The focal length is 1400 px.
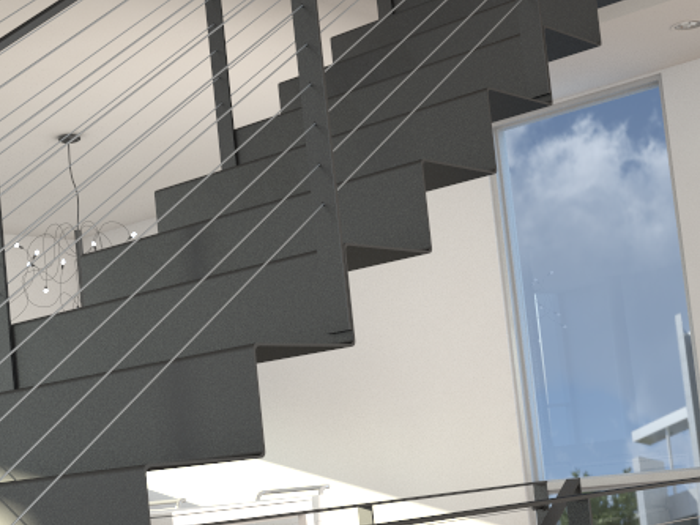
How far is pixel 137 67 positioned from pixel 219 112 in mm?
1262

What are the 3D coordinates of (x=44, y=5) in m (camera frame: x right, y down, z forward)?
(-0.87, -0.73, 3.99)

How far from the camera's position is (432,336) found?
604 centimetres

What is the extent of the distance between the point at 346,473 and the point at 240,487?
0.66m

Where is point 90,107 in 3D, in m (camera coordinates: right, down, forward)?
(-0.94, -0.56, 5.05)

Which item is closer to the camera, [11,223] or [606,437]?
[606,437]

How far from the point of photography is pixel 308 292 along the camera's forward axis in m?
2.32

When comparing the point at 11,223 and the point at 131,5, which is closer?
the point at 131,5

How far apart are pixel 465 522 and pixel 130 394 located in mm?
3855

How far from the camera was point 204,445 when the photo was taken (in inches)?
83.3

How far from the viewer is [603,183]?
566 cm

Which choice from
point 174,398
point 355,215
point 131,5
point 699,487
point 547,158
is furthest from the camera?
point 547,158

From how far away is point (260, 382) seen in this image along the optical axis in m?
6.63

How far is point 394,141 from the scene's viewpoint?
284 cm

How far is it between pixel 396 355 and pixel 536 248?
80 centimetres

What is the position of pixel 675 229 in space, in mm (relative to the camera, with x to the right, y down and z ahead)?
(1239, -121, 5458)

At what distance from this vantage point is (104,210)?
683 centimetres

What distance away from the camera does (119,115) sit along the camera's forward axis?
17.1 ft

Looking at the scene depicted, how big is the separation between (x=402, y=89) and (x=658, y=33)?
211 cm

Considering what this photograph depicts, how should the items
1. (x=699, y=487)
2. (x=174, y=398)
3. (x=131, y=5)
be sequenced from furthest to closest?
(x=699, y=487)
(x=131, y=5)
(x=174, y=398)

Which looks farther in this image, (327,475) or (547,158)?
(327,475)

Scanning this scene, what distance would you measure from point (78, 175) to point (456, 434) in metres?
1.98

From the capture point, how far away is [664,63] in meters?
5.39
